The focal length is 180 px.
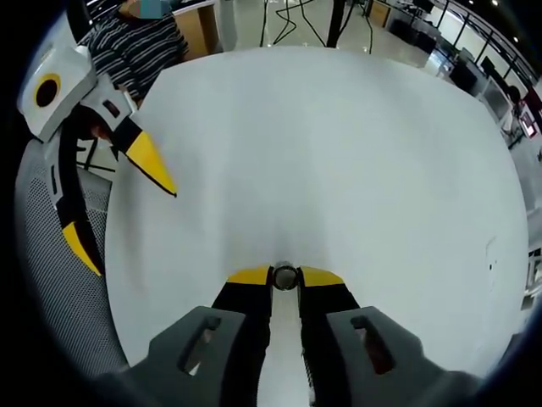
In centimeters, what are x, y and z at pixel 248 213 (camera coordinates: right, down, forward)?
(-2.7, 1.6, 16.4)

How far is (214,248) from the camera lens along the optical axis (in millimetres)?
151

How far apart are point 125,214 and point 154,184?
0.06m

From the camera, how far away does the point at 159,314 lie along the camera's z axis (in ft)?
0.40

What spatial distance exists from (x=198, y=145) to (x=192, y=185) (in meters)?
0.05

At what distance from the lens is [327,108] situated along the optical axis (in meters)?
0.22

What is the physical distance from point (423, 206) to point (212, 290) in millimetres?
251

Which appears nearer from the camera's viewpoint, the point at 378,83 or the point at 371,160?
the point at 371,160

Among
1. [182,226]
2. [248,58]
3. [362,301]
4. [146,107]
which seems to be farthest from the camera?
[248,58]

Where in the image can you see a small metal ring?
[285, 276]

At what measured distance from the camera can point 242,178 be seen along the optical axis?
0.582ft

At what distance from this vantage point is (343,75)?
0.25 meters

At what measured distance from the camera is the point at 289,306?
0.434 ft

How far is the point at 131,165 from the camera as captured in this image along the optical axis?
0.606ft

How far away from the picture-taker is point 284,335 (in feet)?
0.40

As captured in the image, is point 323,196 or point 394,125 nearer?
point 323,196

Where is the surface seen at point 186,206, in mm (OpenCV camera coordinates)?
(-92, 10, 165)
